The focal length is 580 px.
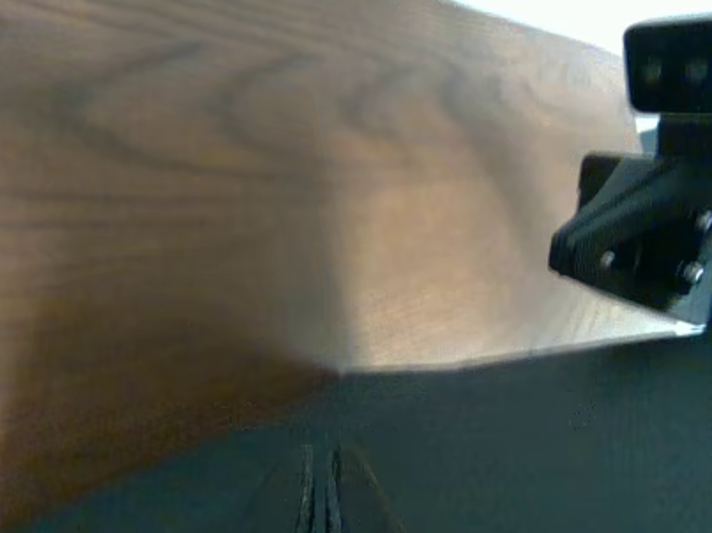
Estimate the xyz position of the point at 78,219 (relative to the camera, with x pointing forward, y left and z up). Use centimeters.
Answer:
(24.7, 12.4, 2.1)

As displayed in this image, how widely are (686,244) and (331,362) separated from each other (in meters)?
0.199

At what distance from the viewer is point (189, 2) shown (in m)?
0.308

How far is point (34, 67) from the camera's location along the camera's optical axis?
0.240 meters

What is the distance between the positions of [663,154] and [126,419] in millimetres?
268

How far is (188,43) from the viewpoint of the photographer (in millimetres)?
303

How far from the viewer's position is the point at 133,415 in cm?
25.3

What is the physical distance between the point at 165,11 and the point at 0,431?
21.9 cm

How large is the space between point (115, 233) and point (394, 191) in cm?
21.8

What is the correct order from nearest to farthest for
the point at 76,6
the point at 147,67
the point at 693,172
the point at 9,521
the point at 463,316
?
the point at 9,521 → the point at 693,172 → the point at 76,6 → the point at 147,67 → the point at 463,316

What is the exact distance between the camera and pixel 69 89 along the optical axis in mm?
251

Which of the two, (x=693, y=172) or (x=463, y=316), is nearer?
(x=693, y=172)

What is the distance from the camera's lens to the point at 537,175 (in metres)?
0.605

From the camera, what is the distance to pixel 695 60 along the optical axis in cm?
23.5

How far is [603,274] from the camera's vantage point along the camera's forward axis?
224 millimetres

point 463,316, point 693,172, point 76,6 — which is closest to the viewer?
point 693,172

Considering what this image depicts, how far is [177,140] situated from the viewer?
29.0cm

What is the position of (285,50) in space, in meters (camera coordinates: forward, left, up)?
(0.358, 0.045, 0.136)

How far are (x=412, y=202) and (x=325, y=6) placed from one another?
0.151 meters

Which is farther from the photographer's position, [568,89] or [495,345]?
[568,89]

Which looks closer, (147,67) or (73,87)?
(73,87)

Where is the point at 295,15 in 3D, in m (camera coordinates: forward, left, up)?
(0.369, 0.039, 0.163)

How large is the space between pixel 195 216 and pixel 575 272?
182 millimetres
